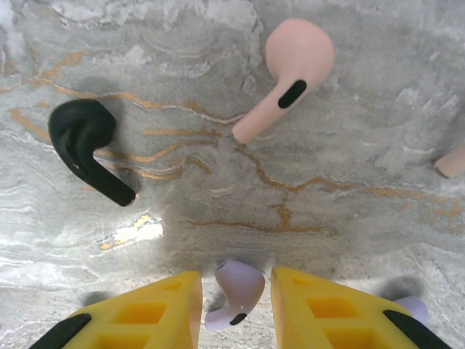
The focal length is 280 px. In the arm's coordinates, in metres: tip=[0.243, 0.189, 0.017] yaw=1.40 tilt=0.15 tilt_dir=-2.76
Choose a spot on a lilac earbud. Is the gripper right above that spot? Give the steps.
Lilac earbud: at (238, 292)
Going straight down, the gripper lands at: (236, 282)
Error right in the picture ≈ 0.000 m
Error up in the picture ≈ -0.001 m
Picture right, in the arm's axes = (cos(yaw), sin(yaw)) = (cos(1.40), sin(1.40)) = (0.170, 0.985)
Picture up, in the arm's axes = (-sin(yaw), cos(yaw)) = (-0.985, 0.170)
Move = error right × picture right + error up × picture up = 0.000 × (0.170, 0.985) + (-0.001) × (-0.985, 0.170) = (0.001, 0.000) m
New position = tip + move = (0.243, 0.189) + (0.001, 0.000) = (0.244, 0.189) m
Length of the move = √(0.001² + 0.000²) = 0.001 m
Lined up (within 0.02 m)? 0.001 < 0.02, so yes
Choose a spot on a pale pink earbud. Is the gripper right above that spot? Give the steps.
Pale pink earbud: at (290, 65)
Going straight down, the gripper lands at: (236, 282)
Error right in the picture ≈ 0.013 m
Error up in the picture ≈ 0.066 m
Picture right, in the arm's axes = (cos(yaw), sin(yaw)) = (cos(1.40), sin(1.40)) = (0.170, 0.985)
Picture up, in the arm's axes = (-sin(yaw), cos(yaw)) = (-0.985, 0.170)
Move = error right × picture right + error up × picture up = 0.013 × (0.170, 0.985) + 0.066 × (-0.985, 0.170) = (-0.063, 0.024) m
New position = tip + move = (0.243, 0.189) + (-0.063, 0.024) = (0.180, 0.213) m
Length of the move = √((-0.063)² + 0.024²) = 0.067 m
Lined up (within 0.02 m)? 0.067 ≥ 0.02, so no
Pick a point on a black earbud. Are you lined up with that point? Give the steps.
Black earbud: at (87, 145)
Going straight down, the gripper lands at: (236, 282)
Error right in the picture ≈ -0.040 m
Error up in the picture ≈ 0.047 m
Picture right, in the arm's axes = (cos(yaw), sin(yaw)) = (cos(1.40), sin(1.40)) = (0.170, 0.985)
Picture up, in the arm's axes = (-sin(yaw), cos(yaw)) = (-0.985, 0.170)
Move = error right × picture right + error up × picture up = -0.040 × (0.170, 0.985) + 0.047 × (-0.985, 0.170) = (-0.053, -0.031) m
New position = tip + move = (0.243, 0.189) + (-0.053, -0.031) = (0.190, 0.158) m
Length of the move = √((-0.053)² + (-0.031)²) = 0.061 m
Lined up (within 0.02 m)? 0.061 ≥ 0.02, so no
